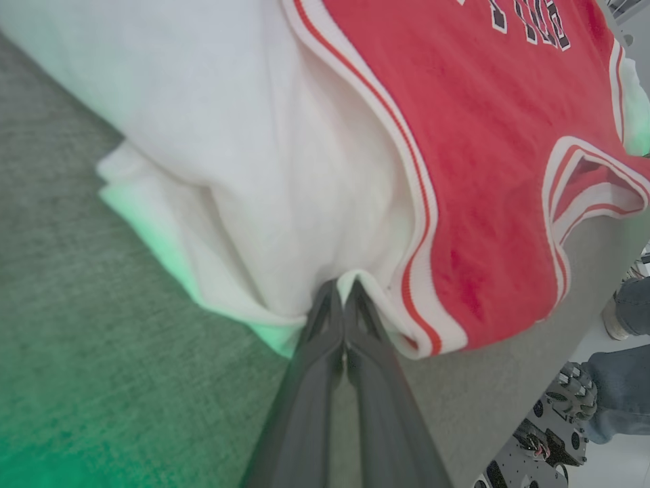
| true distance pixel x=481, y=197 to pixel x=166, y=255 | 12.8 centimetres |
| distant one of pixel x=10, y=125, pixel x=504, y=217 | pixel x=504, y=217 |
| pixel x=533, y=234 depth beyond pixel x=56, y=346 | 8.7 centimetres |
| camera range to pixel x=166, y=255 | 7.8 centimetres |
| pixel x=481, y=197 camera distance | 14.5 centimetres |
